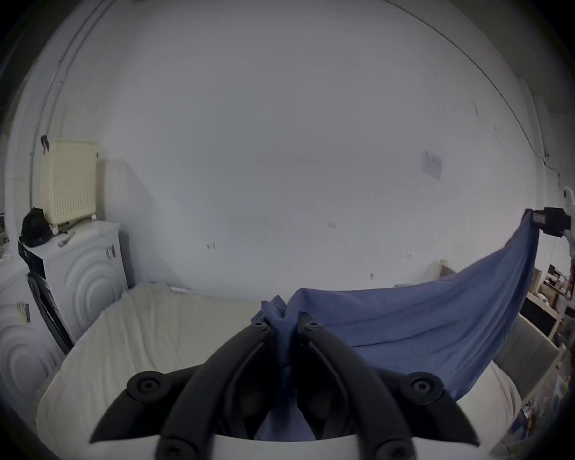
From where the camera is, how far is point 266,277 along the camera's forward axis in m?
1.007

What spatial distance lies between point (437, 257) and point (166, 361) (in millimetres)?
1726

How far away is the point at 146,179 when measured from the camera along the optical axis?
2.739ft

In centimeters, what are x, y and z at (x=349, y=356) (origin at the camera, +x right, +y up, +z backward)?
(2.6, -5.2, -6.0)

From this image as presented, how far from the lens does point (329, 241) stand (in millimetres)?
985

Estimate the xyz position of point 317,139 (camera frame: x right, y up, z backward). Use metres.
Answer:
(0.157, 0.467, -0.861)

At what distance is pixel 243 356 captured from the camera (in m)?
0.063

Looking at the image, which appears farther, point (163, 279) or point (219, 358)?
point (163, 279)

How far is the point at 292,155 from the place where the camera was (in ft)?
2.864

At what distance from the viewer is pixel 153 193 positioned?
856 millimetres

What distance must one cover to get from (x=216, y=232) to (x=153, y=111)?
85.9cm

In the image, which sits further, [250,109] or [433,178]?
[433,178]

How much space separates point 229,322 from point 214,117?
1.027m

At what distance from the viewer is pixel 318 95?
2.625 feet

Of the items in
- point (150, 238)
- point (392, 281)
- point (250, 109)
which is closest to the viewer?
point (250, 109)

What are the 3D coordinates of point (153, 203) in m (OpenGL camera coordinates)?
(-0.784, 0.161, -0.870)

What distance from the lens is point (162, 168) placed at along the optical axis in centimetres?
83.1

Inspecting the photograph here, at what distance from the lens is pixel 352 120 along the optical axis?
33.23 inches

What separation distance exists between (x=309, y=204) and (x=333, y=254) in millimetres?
316

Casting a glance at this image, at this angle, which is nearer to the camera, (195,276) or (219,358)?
(219,358)

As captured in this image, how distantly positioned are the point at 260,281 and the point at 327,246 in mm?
430

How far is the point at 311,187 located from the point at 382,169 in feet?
1.458

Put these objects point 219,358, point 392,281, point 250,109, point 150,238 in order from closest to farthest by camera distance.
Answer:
point 219,358
point 250,109
point 150,238
point 392,281
